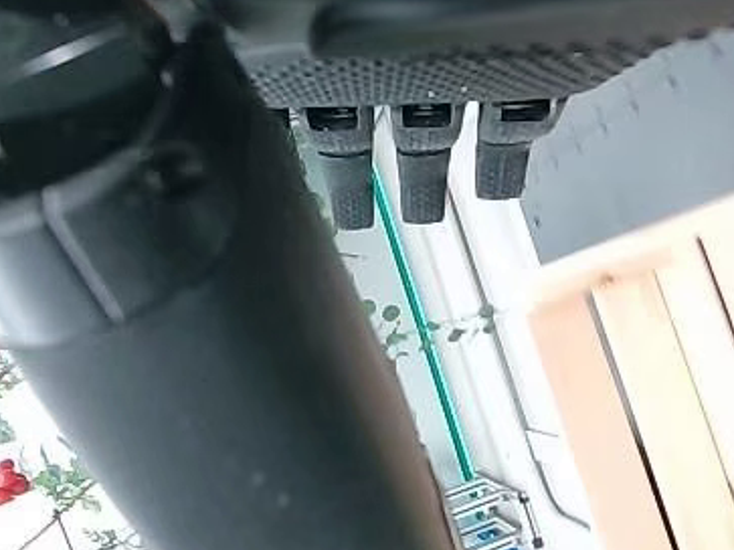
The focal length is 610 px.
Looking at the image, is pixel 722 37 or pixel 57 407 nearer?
pixel 57 407

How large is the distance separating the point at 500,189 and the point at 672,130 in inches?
11.84

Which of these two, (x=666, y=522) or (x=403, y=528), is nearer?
(x=403, y=528)

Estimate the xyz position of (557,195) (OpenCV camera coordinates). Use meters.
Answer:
(0.181, -0.078, 0.589)

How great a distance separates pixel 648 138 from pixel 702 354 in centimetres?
16.2

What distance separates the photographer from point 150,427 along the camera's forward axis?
2.53 inches

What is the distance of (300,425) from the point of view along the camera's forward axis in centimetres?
6.9

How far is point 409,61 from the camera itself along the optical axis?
8.5 centimetres

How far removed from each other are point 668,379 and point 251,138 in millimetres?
485

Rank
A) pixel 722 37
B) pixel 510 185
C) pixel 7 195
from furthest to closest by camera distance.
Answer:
pixel 722 37 > pixel 510 185 > pixel 7 195

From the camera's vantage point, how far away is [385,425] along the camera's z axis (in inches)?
3.15

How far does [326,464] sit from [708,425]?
476 mm

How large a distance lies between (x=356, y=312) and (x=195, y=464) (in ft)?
0.085

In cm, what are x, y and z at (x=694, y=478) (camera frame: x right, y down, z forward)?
(24.6, 15.2, 46.5)

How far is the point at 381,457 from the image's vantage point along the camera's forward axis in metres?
0.080

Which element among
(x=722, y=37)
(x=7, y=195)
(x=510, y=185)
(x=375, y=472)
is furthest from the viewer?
(x=722, y=37)

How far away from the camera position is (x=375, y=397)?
7.8cm

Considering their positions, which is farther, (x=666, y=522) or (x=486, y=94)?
(x=666, y=522)

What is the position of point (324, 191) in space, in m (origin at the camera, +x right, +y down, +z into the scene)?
(-0.011, -0.023, 0.161)

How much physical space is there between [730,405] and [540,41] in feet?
1.499

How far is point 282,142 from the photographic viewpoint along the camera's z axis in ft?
0.214

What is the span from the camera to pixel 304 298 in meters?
0.066

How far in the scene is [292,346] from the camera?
66 mm
